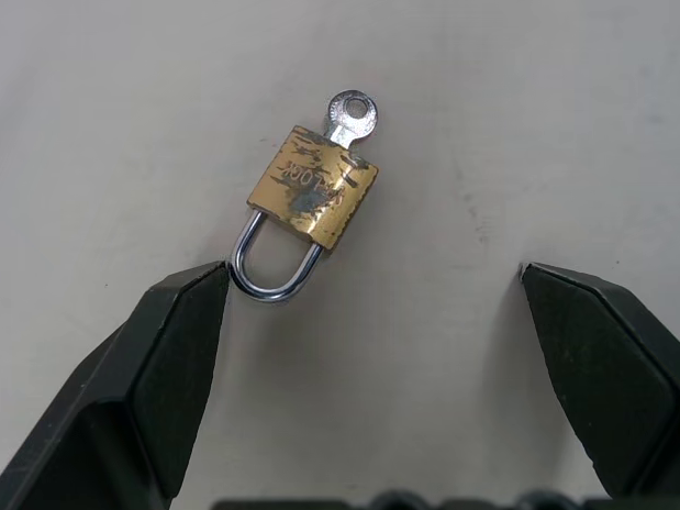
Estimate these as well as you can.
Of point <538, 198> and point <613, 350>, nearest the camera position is point <613, 350>.
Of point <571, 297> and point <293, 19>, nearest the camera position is point <571, 297>.
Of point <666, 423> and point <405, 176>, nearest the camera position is point <666, 423>.
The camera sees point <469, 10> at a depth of 10.9 cm.
